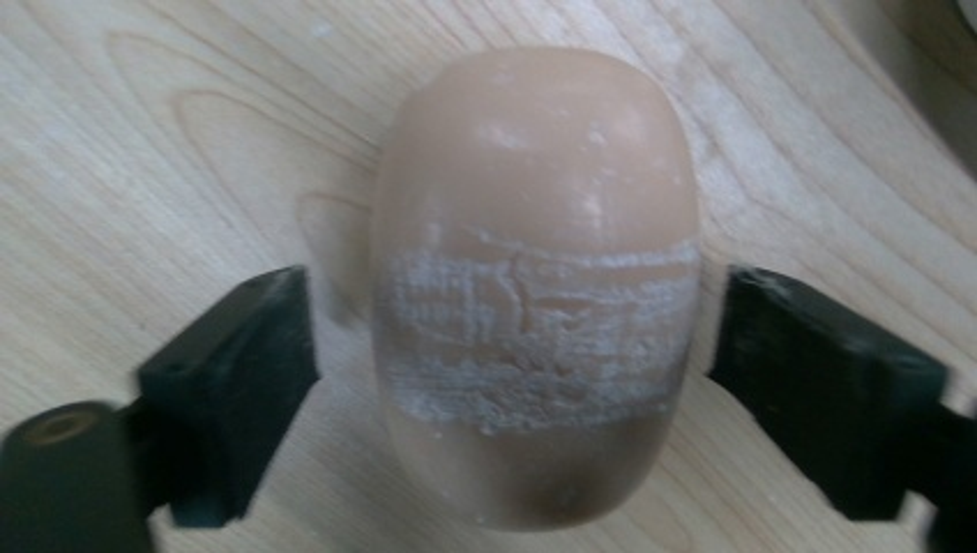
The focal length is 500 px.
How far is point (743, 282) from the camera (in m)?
0.083
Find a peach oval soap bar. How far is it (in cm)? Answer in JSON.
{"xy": [533, 229], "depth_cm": 6.7}
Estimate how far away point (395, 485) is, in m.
0.121
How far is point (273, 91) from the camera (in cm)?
9.7
